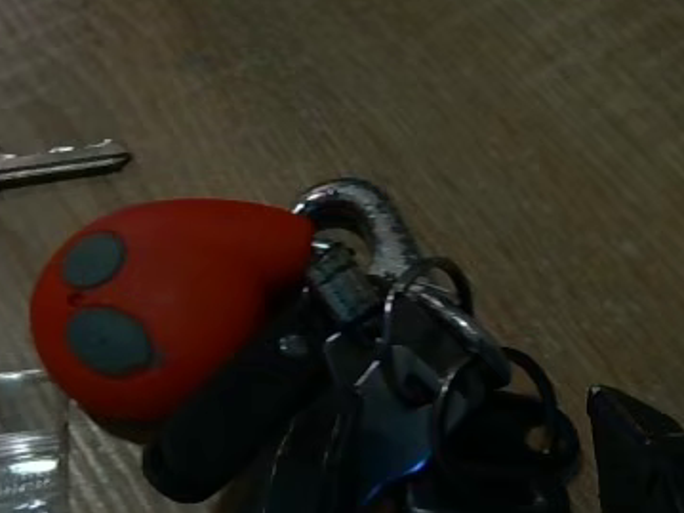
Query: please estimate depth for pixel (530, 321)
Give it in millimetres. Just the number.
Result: 142
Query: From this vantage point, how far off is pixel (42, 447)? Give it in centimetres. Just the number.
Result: 12.8
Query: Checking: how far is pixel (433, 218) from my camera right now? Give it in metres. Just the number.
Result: 0.152
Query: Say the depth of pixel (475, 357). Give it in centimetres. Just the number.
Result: 12.2
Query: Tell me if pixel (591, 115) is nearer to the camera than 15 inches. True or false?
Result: True.
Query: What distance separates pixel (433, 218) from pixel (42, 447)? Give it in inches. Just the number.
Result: 3.2
